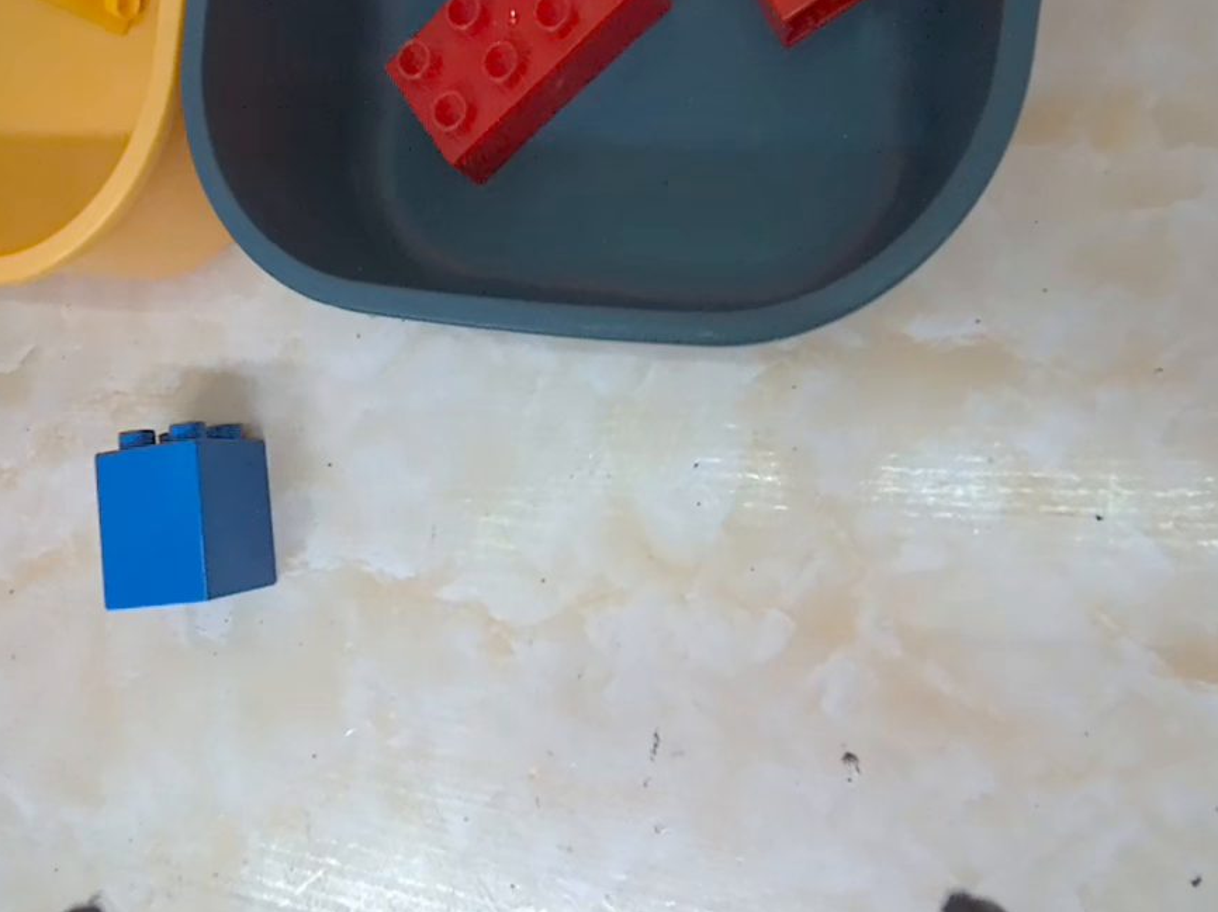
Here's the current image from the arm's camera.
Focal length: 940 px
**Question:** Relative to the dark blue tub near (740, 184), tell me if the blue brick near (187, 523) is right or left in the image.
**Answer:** left

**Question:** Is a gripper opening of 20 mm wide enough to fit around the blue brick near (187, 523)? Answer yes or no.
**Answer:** no

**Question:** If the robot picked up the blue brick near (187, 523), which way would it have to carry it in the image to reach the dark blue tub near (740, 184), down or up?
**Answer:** up

